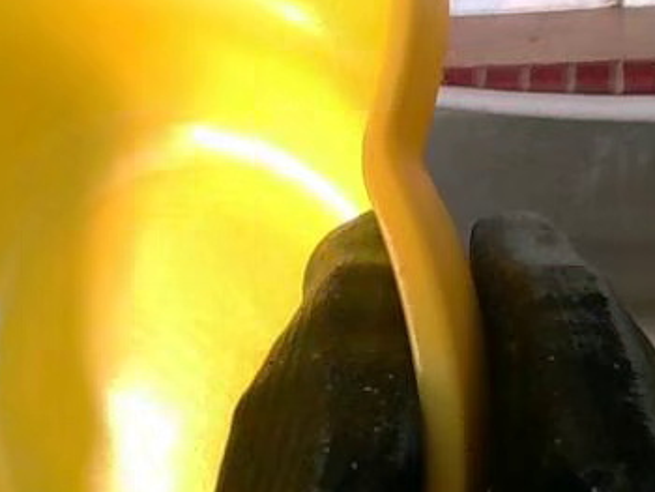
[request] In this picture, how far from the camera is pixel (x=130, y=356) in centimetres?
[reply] 13.9
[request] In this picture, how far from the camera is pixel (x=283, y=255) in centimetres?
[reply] 12.8
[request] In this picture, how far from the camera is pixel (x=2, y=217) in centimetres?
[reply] 14.6
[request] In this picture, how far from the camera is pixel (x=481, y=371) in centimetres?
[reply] 6.7
